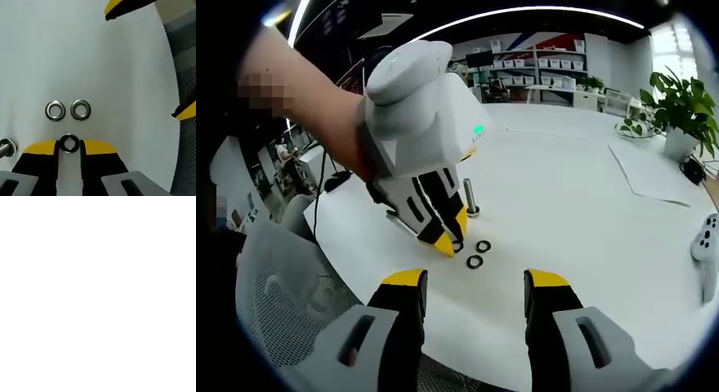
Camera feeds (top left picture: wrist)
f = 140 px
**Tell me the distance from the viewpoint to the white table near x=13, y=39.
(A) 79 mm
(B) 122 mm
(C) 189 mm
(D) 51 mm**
B

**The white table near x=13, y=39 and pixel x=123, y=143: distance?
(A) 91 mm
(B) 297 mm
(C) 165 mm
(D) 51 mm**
C

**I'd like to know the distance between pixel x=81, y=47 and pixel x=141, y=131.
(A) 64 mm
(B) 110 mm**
B

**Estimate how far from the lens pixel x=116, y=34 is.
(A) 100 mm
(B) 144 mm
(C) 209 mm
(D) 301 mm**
B

